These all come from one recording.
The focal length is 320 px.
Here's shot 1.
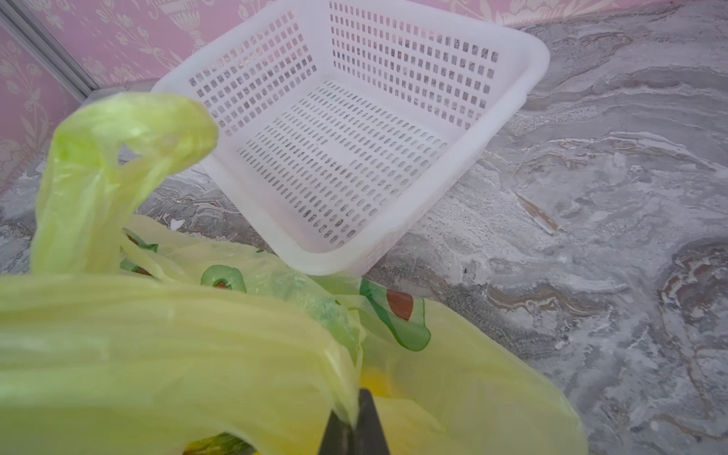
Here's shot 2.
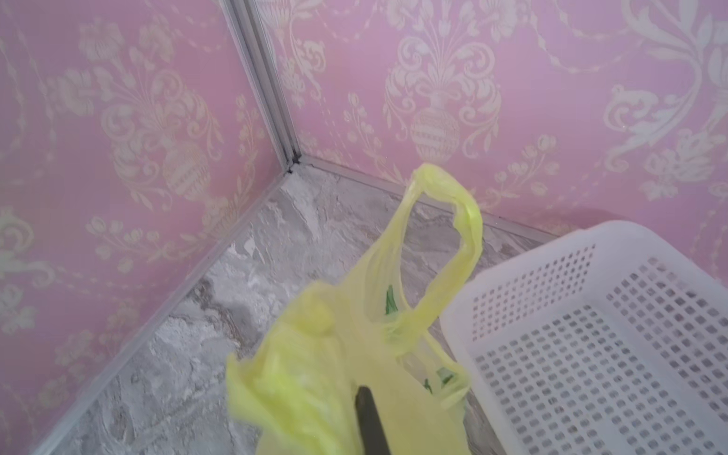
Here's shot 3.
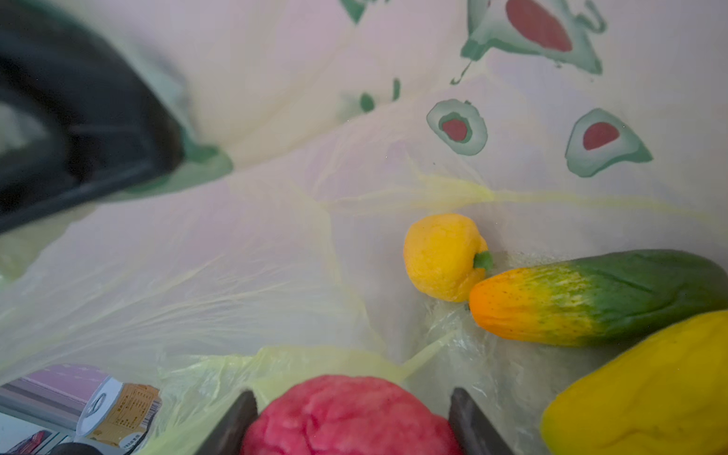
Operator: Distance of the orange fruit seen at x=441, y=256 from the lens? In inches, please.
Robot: 9.5
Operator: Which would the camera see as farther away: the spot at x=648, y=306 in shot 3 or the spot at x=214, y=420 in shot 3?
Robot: spot at x=214, y=420 in shot 3
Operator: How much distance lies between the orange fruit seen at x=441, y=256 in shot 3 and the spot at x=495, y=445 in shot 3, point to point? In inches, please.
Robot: 6.7
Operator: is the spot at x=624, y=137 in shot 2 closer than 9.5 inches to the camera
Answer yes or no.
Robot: No.
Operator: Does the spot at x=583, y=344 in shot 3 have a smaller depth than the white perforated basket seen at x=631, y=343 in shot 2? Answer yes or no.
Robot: Yes.
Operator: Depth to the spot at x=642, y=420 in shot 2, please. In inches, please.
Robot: 13.6
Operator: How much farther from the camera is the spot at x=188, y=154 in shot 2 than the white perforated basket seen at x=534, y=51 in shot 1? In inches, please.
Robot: 9.8
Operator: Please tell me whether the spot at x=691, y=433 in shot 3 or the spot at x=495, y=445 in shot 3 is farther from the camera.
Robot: spot at x=691, y=433 in shot 3
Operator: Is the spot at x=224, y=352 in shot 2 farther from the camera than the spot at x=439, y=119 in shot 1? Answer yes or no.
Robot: Yes.
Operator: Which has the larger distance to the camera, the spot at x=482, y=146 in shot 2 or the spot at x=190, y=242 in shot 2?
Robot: spot at x=190, y=242 in shot 2
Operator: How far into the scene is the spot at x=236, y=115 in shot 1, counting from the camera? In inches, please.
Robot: 16.8
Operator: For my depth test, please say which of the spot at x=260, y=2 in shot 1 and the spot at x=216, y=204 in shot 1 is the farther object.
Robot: spot at x=260, y=2 in shot 1
